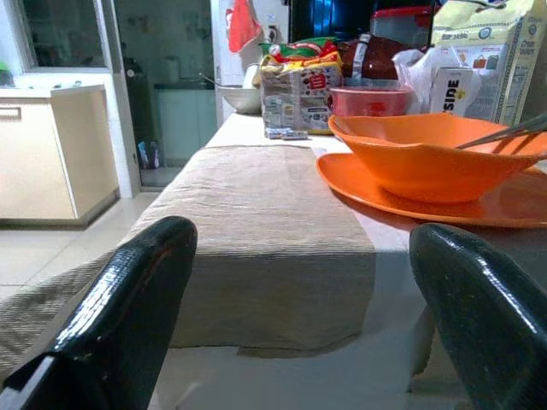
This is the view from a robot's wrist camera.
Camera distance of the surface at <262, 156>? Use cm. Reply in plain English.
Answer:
The estimated depth of the surface at <262, 156> from the camera is 47.4 centimetres.
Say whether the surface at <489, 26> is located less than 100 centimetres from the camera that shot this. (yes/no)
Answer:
yes
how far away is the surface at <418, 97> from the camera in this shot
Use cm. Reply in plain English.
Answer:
Along the camera's viewing axis, the surface at <418, 97> is 54.0 centimetres out.
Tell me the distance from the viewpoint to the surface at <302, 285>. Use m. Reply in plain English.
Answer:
Along the camera's viewing axis, the surface at <302, 285> is 0.243 metres out.
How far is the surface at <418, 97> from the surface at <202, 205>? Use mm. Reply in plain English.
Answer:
The distance separating the surface at <418, 97> and the surface at <202, 205> is roughly 408 millimetres.
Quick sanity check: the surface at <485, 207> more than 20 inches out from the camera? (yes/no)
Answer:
no
